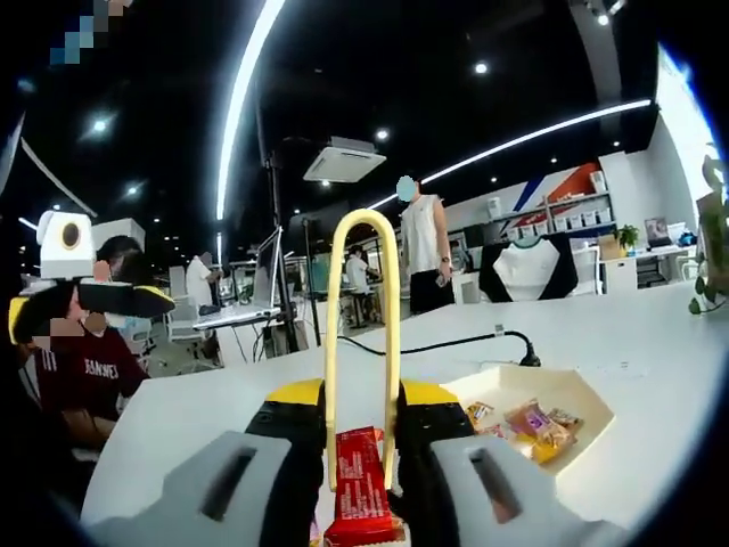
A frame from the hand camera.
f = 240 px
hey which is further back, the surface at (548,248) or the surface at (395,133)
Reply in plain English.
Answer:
Farther: the surface at (395,133)
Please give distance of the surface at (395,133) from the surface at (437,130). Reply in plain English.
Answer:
Estimated: 64.4 centimeters.
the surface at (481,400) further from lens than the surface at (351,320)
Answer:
no
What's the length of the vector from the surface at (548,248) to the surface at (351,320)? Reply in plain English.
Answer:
Close to 431.8 centimeters.
